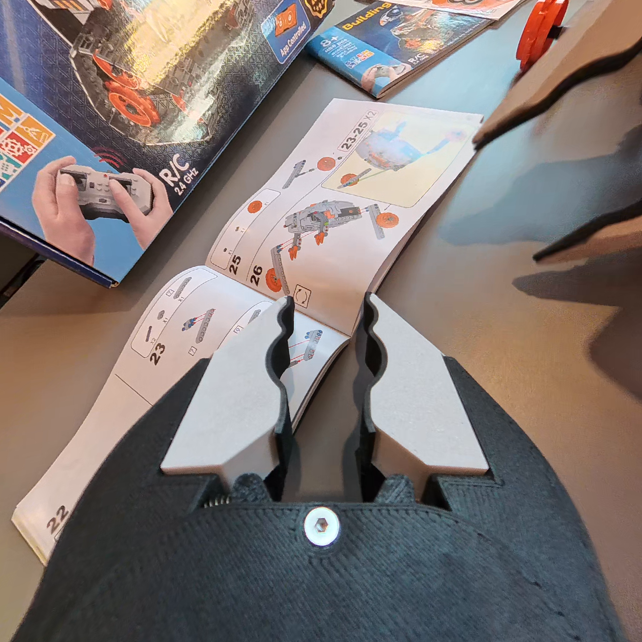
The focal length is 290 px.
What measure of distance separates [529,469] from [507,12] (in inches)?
13.72

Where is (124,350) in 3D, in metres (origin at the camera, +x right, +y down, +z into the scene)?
(-0.121, 0.019, 0.184)

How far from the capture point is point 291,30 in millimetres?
246

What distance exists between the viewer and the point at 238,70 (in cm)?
22.4

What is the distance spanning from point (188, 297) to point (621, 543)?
231mm

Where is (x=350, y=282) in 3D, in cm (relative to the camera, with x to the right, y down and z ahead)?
(1.7, -2.1, 16.6)

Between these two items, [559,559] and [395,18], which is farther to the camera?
[395,18]

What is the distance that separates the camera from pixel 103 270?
19.2 cm

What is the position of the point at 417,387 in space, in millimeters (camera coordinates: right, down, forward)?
(28, 19, 81)

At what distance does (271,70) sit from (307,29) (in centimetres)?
5.8

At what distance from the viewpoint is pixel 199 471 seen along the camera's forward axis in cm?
6.3

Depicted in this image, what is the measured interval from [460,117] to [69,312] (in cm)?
32.9

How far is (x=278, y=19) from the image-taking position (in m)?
0.237

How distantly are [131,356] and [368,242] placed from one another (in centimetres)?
15.9

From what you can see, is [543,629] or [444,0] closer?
[543,629]

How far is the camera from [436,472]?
2.41 inches

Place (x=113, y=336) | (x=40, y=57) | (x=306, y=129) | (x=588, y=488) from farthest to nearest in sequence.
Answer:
(x=306, y=129) → (x=113, y=336) → (x=40, y=57) → (x=588, y=488)

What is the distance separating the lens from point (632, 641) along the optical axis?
0.092m

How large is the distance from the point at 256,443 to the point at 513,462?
5.8cm

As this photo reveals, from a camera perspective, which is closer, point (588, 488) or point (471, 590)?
point (471, 590)

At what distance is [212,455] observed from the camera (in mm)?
66

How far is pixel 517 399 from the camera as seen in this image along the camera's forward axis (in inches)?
5.07

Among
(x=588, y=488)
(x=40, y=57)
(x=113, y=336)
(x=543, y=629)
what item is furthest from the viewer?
(x=113, y=336)
